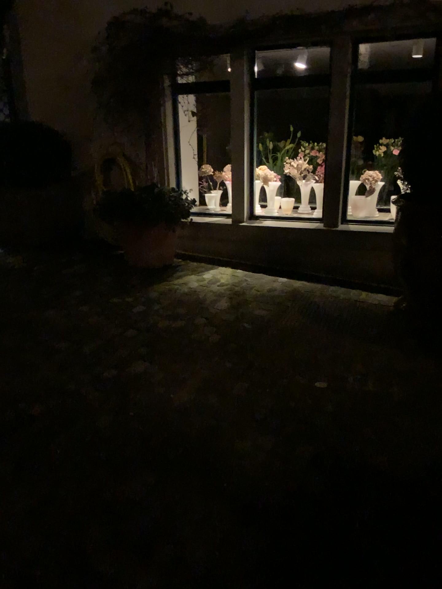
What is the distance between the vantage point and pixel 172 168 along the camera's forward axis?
4484 millimetres

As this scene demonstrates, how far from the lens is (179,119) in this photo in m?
3.97

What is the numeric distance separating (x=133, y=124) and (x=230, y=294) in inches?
71.0

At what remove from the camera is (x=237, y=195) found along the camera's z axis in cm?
432

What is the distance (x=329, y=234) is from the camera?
13.3 ft

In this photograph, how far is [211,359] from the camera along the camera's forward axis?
2.71 m

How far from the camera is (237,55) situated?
12.8 feet

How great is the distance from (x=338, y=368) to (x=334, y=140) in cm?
201

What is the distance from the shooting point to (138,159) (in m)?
4.53

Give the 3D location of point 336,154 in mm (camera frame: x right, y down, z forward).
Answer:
(920, -1062, 3879)

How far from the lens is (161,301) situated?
3.49 m

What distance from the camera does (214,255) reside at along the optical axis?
175 inches

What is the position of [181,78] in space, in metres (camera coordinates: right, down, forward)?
(-0.30, -1.67, 3.89)

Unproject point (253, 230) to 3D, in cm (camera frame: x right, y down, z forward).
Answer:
(29, -51, 430)
